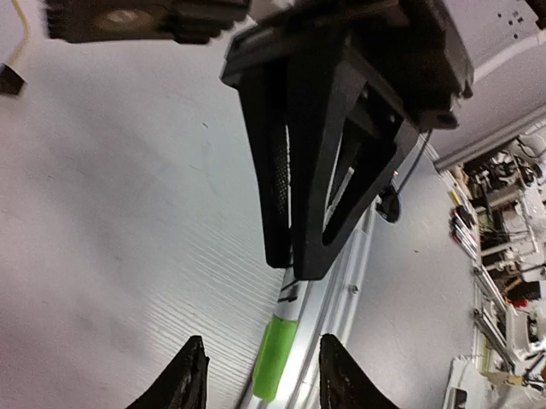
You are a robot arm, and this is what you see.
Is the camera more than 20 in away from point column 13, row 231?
no
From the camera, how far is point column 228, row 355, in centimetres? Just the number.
22.8
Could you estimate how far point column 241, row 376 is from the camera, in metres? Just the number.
0.226
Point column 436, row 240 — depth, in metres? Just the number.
0.505
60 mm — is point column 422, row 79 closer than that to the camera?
no
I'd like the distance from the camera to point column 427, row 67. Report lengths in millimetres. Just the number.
85
